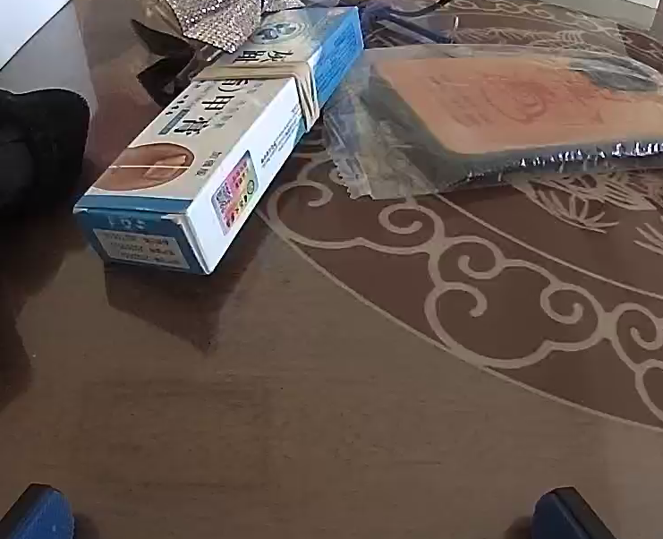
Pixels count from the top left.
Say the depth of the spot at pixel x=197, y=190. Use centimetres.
I'd estimate 13.5 centimetres.
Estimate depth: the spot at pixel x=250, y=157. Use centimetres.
That's 15.4 centimetres.
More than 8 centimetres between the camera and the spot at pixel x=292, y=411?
Yep
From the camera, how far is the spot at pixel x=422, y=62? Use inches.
Roughly 8.9 inches from the viewpoint.
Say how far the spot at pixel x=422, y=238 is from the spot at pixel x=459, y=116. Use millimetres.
That's roughly 58 millimetres.
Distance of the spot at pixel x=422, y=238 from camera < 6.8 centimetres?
Nope
